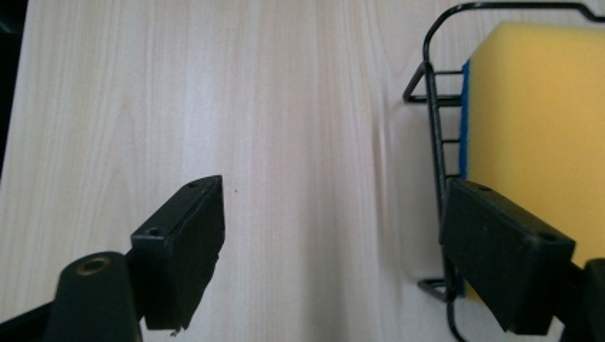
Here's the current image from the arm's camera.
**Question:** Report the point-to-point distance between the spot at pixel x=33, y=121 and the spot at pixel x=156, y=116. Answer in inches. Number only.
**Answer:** 3.0

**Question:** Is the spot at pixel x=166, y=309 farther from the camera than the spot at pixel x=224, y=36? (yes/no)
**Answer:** No.

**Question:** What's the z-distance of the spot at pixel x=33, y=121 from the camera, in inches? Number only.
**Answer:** 7.4

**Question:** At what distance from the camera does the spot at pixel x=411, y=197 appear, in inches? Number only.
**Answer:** 7.0

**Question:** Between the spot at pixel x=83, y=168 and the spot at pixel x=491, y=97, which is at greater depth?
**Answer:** spot at pixel x=83, y=168

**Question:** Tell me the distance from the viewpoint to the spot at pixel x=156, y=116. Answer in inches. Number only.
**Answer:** 7.4

